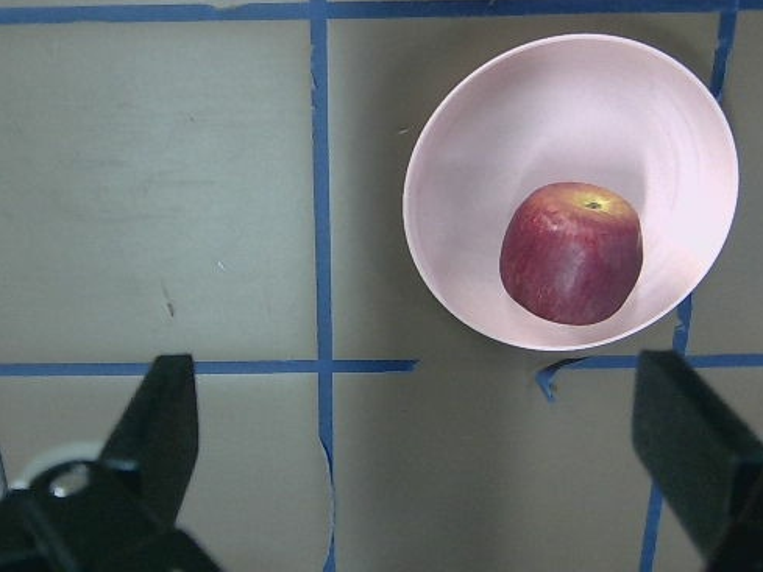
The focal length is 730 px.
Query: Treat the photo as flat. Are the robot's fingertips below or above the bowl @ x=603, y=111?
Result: Below
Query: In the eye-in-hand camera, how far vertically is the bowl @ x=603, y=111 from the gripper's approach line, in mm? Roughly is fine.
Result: Up: 30 millimeters
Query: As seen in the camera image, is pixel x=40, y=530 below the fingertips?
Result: Yes
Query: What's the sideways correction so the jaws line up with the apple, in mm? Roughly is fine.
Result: Right: 95 millimeters
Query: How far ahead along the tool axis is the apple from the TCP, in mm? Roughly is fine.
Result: Approximately 227 millimeters
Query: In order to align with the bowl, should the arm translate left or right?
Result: Right
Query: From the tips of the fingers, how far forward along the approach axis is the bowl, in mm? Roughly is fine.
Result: Approximately 293 millimeters
